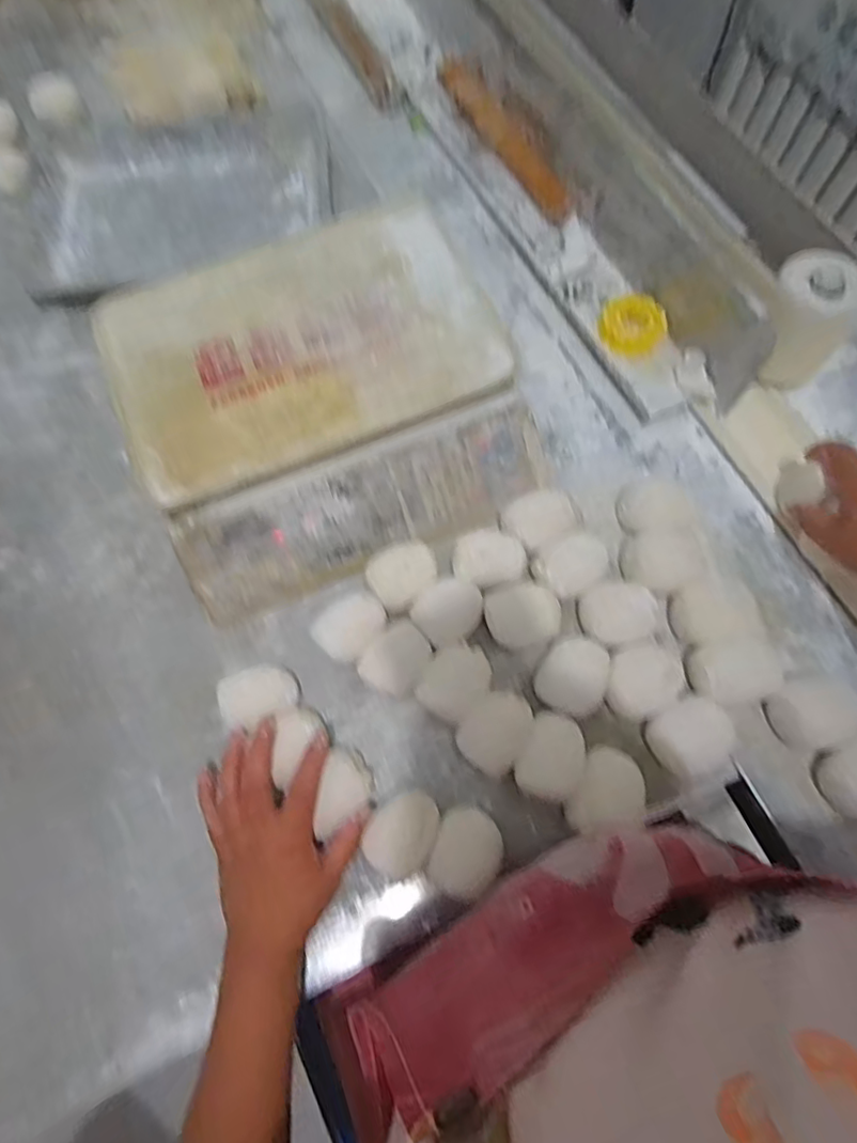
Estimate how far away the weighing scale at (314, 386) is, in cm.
58.0
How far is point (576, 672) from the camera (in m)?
0.493
